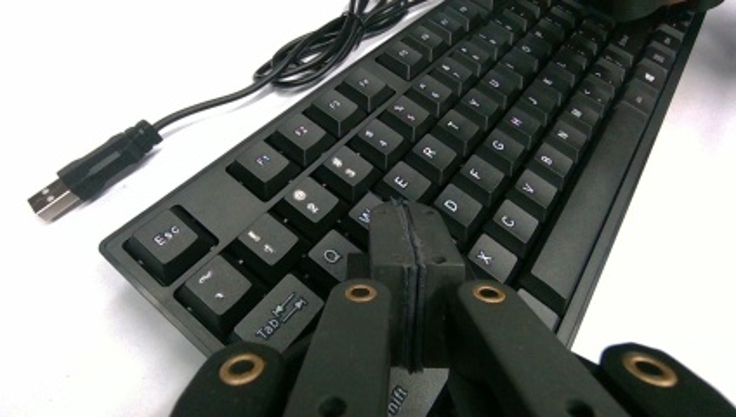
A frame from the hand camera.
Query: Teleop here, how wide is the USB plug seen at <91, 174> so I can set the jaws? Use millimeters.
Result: Close to 13 mm.
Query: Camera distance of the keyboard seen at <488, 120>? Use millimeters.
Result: The keyboard seen at <488, 120> sits about 159 mm away.
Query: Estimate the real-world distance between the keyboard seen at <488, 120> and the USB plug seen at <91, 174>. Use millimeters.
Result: Straight line: 152 mm.
